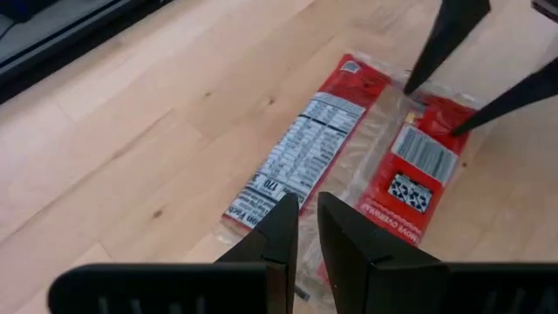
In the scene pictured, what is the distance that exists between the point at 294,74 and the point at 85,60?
0.191 meters

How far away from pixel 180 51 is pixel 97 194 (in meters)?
0.141

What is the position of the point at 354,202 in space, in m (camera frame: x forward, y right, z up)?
(0.176, 0.046, -0.027)

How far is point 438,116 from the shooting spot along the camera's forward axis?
8.01 inches

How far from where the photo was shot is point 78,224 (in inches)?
7.04

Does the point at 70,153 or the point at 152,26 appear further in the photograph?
the point at 152,26

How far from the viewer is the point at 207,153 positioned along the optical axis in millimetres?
200

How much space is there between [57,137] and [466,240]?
29.1cm

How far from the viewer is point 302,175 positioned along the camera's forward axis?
183mm

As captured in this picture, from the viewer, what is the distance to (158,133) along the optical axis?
21.1 centimetres

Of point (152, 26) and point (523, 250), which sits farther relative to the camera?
point (152, 26)

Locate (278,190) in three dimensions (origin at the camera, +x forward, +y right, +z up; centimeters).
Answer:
(17.7, -0.2, -1.9)

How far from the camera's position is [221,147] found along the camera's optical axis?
0.202 meters

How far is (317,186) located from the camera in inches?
7.10

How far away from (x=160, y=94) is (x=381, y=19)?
8.25 inches

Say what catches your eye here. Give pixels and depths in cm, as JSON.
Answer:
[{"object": "nutrition panel", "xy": [307, 150], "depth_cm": 19.4}]

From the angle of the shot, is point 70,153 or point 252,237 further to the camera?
point 70,153

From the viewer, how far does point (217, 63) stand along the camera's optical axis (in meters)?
0.244
